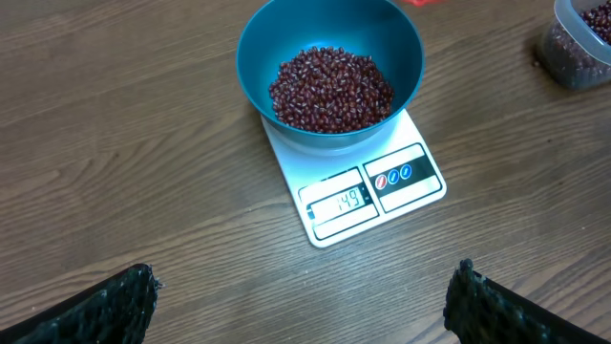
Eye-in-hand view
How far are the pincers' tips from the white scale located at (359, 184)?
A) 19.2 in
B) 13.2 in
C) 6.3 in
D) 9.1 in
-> D) 9.1 in
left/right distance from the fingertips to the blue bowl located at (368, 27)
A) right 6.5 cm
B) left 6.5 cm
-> A) right 6.5 cm
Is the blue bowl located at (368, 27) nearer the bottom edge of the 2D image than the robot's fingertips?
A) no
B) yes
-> A) no
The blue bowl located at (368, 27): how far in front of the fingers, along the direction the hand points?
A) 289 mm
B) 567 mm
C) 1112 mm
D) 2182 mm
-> A) 289 mm
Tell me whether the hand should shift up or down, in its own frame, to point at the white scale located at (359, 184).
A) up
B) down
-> B) down
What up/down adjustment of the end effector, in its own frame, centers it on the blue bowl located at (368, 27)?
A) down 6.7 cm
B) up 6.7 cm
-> B) up 6.7 cm
